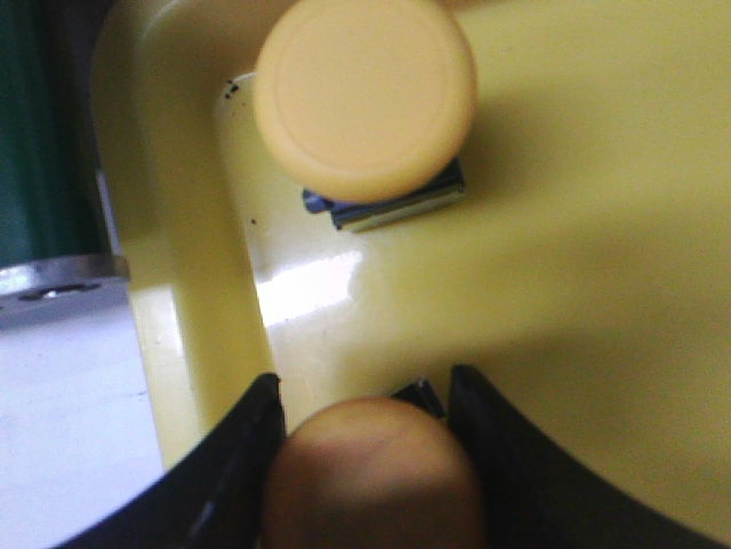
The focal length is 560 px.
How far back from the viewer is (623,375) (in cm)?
16.2

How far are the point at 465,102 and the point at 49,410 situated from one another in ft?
0.531

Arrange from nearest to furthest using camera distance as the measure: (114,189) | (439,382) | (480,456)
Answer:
(480,456) < (114,189) < (439,382)

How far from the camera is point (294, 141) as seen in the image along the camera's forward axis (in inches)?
3.79

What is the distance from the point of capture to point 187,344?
15.0 centimetres

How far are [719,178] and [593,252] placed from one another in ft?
0.133

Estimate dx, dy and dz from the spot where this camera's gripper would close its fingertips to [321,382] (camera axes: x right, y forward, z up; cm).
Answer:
(-1.5, 5.3, -0.5)

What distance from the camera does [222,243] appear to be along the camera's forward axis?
0.167 m

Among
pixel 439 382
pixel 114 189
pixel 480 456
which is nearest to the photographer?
pixel 480 456

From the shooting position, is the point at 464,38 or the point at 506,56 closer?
the point at 464,38

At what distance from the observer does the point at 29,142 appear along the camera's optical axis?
0.110 m

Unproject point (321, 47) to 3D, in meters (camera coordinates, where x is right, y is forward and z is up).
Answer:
(-0.007, 0.095, 0.036)

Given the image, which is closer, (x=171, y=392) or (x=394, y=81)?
(x=394, y=81)

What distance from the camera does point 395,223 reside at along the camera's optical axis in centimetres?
17.0

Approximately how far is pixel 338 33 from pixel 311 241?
0.279ft

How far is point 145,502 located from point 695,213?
15.9 centimetres

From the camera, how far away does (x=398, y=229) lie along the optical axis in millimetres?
170

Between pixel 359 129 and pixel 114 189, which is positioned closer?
pixel 359 129

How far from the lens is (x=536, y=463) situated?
0.077 m

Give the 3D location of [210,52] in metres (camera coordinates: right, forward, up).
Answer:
(-0.044, 0.166, 0.061)

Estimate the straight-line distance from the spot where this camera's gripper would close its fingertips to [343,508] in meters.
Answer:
0.028

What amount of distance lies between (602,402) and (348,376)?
0.073 m

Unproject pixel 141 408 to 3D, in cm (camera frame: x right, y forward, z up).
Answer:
(-6.9, 17.7, -4.6)

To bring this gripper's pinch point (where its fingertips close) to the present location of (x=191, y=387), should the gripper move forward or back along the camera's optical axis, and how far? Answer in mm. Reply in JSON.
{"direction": "forward", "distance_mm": 32}

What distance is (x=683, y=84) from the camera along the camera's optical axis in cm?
16.4

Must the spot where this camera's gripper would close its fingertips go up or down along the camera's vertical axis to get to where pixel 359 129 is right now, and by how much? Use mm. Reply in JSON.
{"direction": "up", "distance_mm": 54}

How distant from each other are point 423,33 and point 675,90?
0.356 feet
